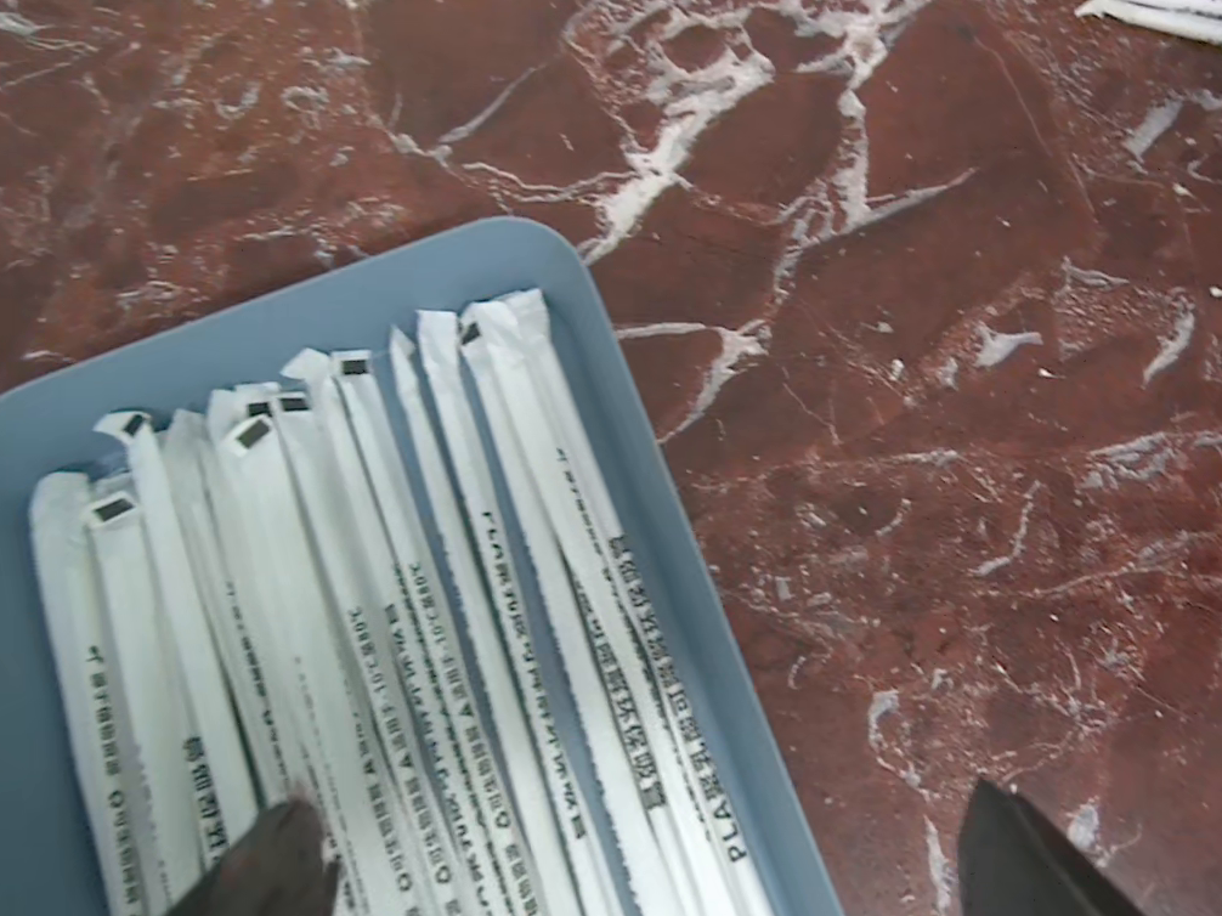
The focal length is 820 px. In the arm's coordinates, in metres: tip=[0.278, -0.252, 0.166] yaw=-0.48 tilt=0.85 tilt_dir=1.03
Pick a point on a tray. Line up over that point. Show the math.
Tray: at (28, 435)
Going straight down, the gripper lands at: (613, 765)
Gap right in the image ≈ -0.170 m
Gap up in the image ≈ 0.083 m
Image right, in the arm's axes = (cos(yaw), sin(yaw)) = (cos(-0.48), sin(-0.48)) = (0.887, -0.462)
Image up, in the arm's axes = (-sin(yaw), cos(yaw)) = (0.462, 0.887)
Move = gap right · image right + gap up · image up = -0.170 · (0.887, -0.462) + 0.083 · (0.462, 0.887) = (-0.112, 0.152) m
Goal = tip + move = (0.278, -0.252) + (-0.112, 0.152) = (0.166, -0.100) m
Distance to move = √((-0.112)² + 0.152²) = 0.189 m
Lined up before moving (within 0.02 m)? 0.189 ≥ 0.02, so no
